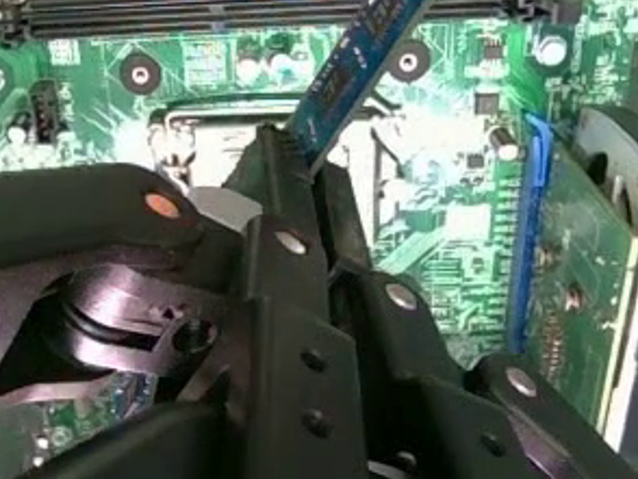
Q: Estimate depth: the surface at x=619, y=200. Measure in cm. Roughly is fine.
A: Approximately 21 cm
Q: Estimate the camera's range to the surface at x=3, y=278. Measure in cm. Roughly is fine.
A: Approximately 9 cm
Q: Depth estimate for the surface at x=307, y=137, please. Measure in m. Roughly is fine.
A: Approximately 0.17 m
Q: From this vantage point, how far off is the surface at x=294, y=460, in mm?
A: Approximately 80 mm
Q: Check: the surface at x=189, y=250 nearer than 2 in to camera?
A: No
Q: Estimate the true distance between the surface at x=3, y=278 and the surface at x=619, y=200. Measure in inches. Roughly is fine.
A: Approximately 6 in
